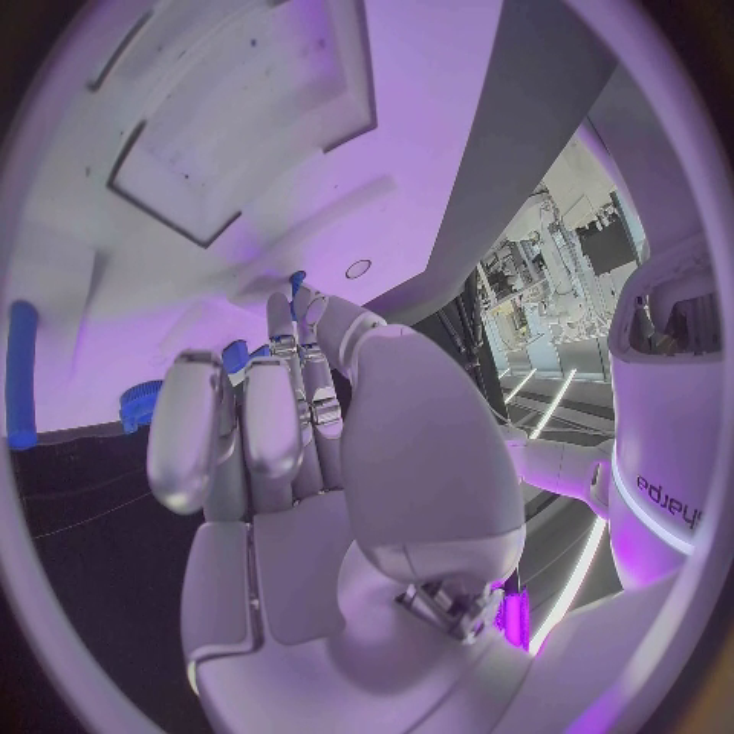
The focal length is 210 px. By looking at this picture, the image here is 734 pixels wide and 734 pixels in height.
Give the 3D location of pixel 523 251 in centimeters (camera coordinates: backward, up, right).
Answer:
(-244.4, 145.6, 258.1)

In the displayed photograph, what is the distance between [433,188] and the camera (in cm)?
11.3

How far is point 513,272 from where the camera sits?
2.848m

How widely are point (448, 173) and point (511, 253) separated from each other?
385.8 centimetres

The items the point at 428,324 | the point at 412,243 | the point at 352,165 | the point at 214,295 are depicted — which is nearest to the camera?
the point at 352,165

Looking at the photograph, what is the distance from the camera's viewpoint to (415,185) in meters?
0.105

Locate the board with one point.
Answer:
(231, 138)

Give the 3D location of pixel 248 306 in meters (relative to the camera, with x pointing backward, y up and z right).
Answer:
(-0.129, 0.034, -0.077)

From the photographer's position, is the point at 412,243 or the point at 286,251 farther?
the point at 412,243

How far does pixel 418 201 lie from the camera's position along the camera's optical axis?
0.393 ft

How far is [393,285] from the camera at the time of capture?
0.247 m

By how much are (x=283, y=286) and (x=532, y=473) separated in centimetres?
54.3

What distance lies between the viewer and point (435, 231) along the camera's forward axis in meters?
0.168

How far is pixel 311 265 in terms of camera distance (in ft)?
0.418

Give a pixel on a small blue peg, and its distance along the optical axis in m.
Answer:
(297, 282), 0.122 m

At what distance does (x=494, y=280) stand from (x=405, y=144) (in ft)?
12.684

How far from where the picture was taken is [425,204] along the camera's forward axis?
0.125 m

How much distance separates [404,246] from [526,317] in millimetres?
4164

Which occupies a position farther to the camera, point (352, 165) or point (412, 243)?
point (412, 243)
